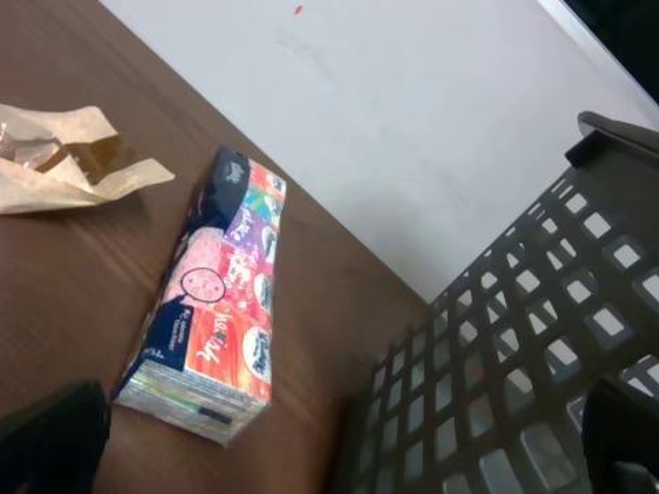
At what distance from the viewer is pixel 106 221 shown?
1.067 feet

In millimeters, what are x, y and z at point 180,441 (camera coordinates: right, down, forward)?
(-86, 112, 254)

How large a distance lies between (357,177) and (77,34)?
37.0cm

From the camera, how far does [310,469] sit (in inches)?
12.08

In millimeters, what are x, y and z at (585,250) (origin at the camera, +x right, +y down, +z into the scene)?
(124, 2, 218)

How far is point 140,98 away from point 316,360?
1.116 feet

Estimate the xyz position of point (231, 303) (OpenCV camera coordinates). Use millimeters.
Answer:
(-59, 34, 266)

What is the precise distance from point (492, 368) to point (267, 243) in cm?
17.9

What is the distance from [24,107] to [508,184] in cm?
53.3

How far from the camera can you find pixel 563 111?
538mm

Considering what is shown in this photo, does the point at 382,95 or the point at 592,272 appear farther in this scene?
the point at 382,95

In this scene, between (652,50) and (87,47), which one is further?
(652,50)

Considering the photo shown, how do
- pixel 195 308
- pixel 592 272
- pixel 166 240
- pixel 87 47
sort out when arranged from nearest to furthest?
pixel 592 272 → pixel 195 308 → pixel 166 240 → pixel 87 47

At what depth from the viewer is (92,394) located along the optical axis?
0.284 ft

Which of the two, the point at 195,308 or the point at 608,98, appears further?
the point at 608,98

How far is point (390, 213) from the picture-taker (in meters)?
0.630

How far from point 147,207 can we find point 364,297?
277 mm

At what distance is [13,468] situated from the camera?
0.065 m

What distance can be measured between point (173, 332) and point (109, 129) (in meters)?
0.218

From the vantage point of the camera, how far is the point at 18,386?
21.3 centimetres

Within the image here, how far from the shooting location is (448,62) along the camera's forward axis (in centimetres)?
53.8

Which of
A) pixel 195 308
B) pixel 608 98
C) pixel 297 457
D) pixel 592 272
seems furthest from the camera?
pixel 608 98

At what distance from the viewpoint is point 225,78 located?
0.593 meters
